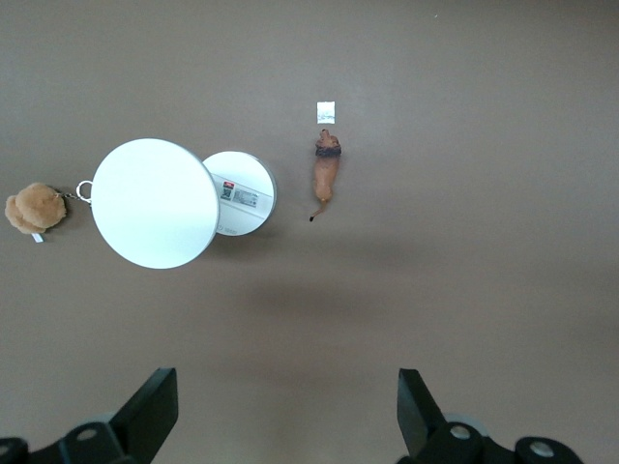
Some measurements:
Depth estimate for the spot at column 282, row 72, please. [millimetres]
about 515 mm

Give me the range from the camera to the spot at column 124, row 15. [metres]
about 0.505 m

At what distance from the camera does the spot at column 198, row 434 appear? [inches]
about 24.8 in

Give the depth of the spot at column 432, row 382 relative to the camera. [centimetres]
about 60.1 cm

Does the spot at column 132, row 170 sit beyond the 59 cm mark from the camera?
no

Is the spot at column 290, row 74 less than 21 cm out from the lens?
no

